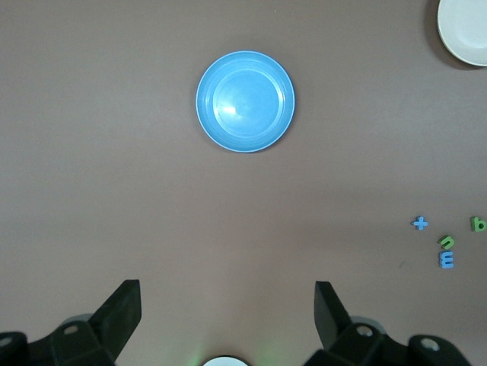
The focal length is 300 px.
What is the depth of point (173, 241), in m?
0.667
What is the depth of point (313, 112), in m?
0.614
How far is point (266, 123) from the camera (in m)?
0.614
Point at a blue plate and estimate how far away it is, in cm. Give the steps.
Position in the image: (246, 91)
Endpoints: (245, 51), (245, 152)
Span in the image = 152 − 51 = 101 px
Real span ≈ 19.9 cm
Distance = focal length × real span / span in the image = 300 × 19.9 / 101 = 59.1 cm
